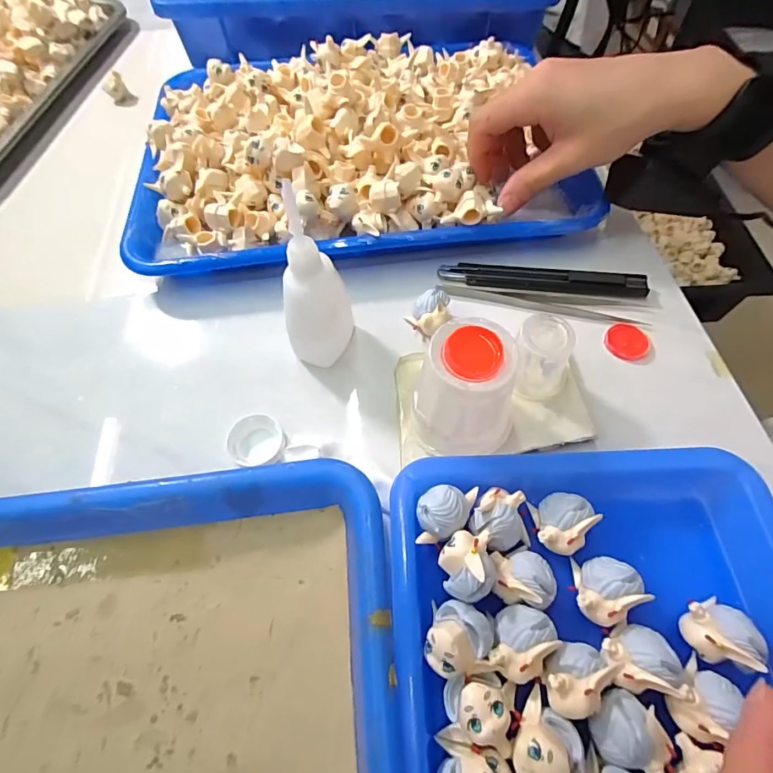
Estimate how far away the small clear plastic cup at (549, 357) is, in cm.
23.6
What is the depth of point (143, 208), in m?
0.310
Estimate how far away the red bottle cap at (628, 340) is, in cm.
27.1
